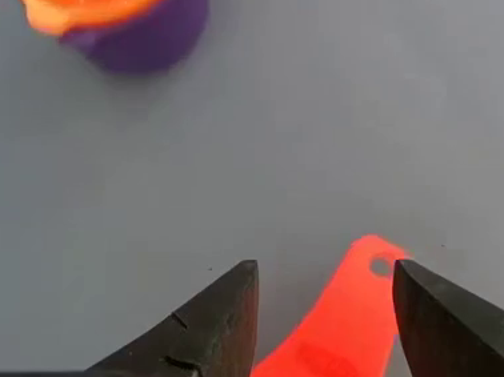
Prompt: Report the horizontal and vertical correction that brings the gripper in line with the purple cup at pixel (x=139, y=39).
Response: It needs 3.1 inches to the left and 2.3 inches up.

